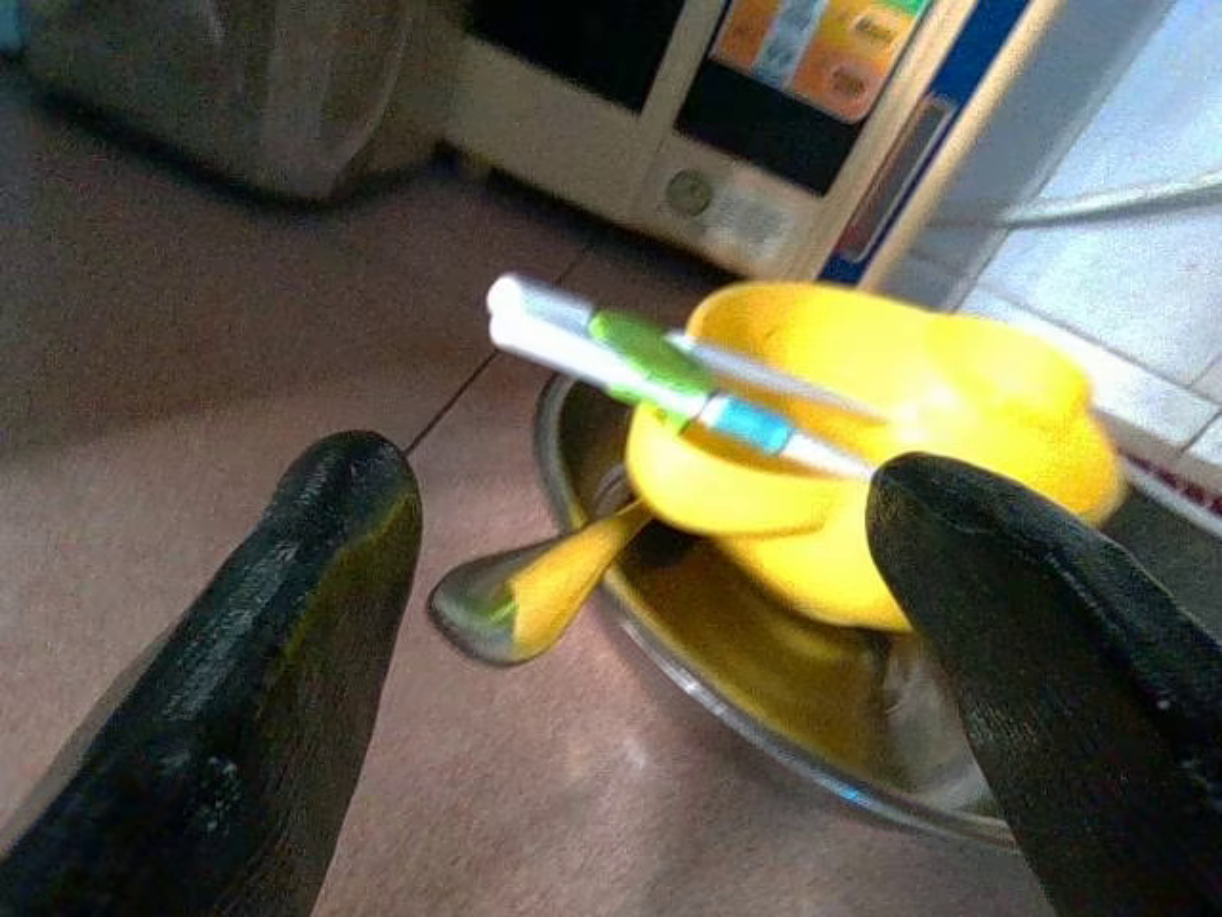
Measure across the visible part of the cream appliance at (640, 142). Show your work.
Actual span ~ 21.2 cm
Endpoints: (451, 142), (970, 142)
Apparent span = 970 - 451 = 519 px
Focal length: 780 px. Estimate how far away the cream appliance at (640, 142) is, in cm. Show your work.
Depth = focal length * actual span / apparent span = 780 * 21.2 / 519 = 31.9 cm
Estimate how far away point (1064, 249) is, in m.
0.47
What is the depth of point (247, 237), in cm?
23.9
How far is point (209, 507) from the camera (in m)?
0.15
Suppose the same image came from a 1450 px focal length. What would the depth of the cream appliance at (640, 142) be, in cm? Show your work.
Depth = focal length * actual span / apparent span = 1450 * 21.2 / 519 = 59.2 cm
